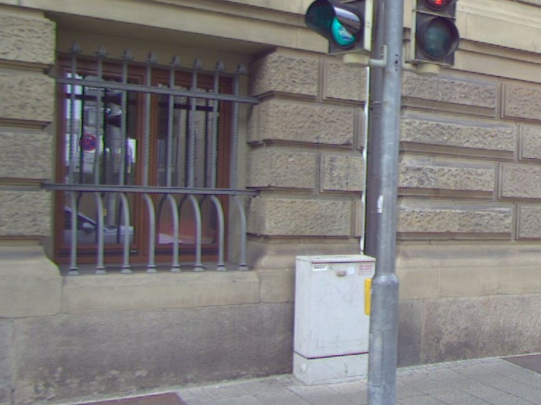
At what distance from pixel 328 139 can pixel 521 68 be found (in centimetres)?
220

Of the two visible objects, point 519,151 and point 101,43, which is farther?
point 519,151

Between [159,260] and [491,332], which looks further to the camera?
[491,332]

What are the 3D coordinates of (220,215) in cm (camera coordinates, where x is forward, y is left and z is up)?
(675, 42, -12)

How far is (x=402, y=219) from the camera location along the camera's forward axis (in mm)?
6306

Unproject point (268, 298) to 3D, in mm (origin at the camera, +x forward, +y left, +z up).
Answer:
(6005, 2, -763)

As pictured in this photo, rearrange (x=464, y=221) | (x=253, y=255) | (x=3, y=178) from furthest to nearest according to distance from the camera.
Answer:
(x=464, y=221)
(x=253, y=255)
(x=3, y=178)

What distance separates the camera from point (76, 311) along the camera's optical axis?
5.54 m

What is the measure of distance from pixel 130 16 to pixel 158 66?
2.70 ft

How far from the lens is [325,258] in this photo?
19.1ft

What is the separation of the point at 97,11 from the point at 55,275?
186 cm

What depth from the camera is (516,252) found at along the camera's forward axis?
6.80 m

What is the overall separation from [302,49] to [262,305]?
211cm

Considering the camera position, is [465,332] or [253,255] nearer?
[253,255]

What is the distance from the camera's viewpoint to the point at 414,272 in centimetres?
627

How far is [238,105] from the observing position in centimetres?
654

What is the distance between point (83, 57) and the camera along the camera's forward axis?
247 inches

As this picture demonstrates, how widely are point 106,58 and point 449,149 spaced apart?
306cm

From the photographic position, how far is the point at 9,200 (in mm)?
5405

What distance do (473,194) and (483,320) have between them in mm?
1179

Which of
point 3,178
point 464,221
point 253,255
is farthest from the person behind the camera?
point 464,221

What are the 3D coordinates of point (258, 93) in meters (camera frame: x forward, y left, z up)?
(6.35, 0.08, 0.91)

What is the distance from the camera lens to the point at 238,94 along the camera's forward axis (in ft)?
21.0
